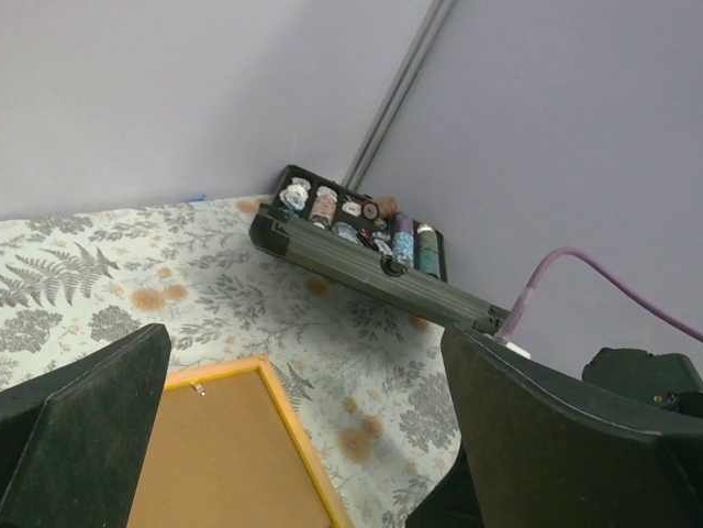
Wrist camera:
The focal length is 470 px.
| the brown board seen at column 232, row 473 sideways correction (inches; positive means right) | -3.2 |
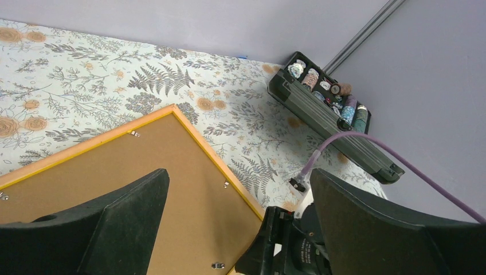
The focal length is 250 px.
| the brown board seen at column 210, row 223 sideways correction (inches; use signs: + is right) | -2.3 |
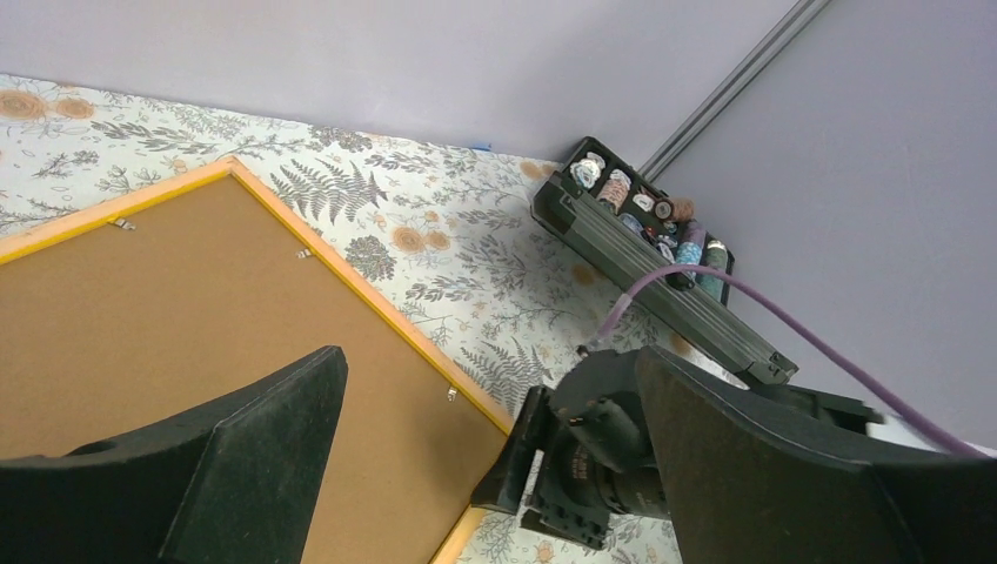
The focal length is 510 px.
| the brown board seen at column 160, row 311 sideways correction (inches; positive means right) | -11.5 |
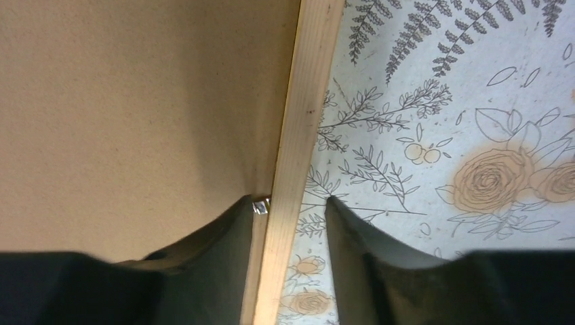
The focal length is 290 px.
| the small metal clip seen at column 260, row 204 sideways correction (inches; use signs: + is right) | -0.6 |
